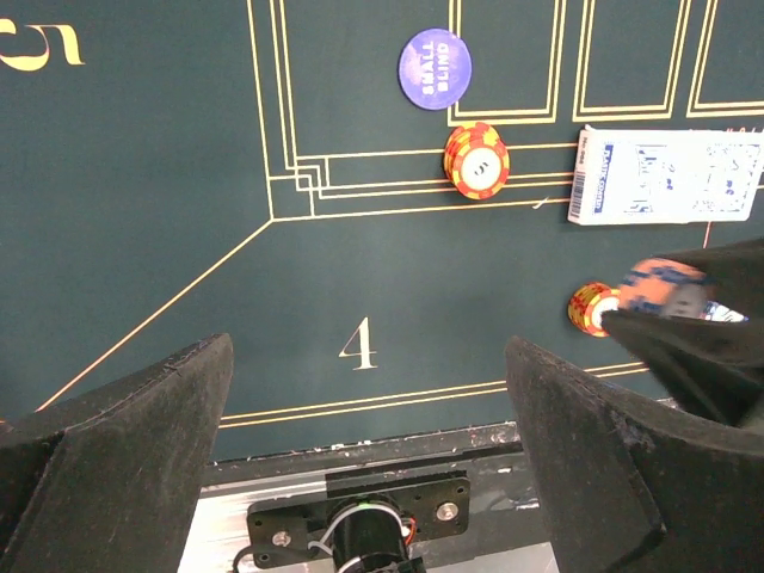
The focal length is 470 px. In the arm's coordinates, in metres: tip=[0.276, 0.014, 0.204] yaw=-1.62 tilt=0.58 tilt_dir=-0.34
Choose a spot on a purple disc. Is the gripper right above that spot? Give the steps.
Purple disc: at (436, 62)
Going straight down, the gripper lands at: (319, 232)
Gap right in the picture: about 0.076 m
Gap up in the picture: about 0.110 m
Picture right, in the arm's axes = (cos(yaw), sin(yaw)) = (cos(-1.62), sin(-1.62)) = (-0.049, -0.999)
Picture up, in the arm's axes = (-sin(yaw), cos(yaw)) = (0.999, -0.049)
Move = gap right * picture right + gap up * picture up = 0.076 * (-0.049, -0.999) + 0.110 * (0.999, -0.049) = (0.106, -0.081) m
Goal = tip + move = (0.276, 0.014) + (0.106, -0.081) = (0.382, -0.067) m
Length of the move = sqrt(0.106^2 + (-0.081)^2) = 0.133 m
Lined up (within 0.02 m)? 0.133 >= 0.02, so no
